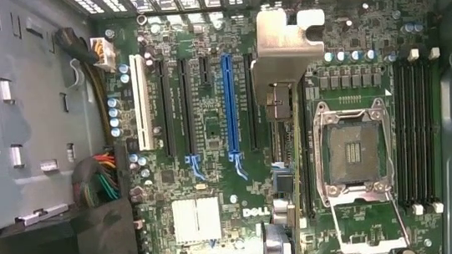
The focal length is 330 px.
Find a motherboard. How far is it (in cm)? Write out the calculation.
Pixel: (198, 223)
Edge pixels: (118, 165), (439, 127)
Apparent size = sqrt((439 - 118)^2 + (165 - 127)^2) = 323 px
Real size ≈ 31.0 cm
Distance = focal length * real size / apparent size = 330 * 31.0 / 323 = 31.7 cm
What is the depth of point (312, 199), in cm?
32.5
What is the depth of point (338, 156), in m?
0.32
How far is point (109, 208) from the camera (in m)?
0.25
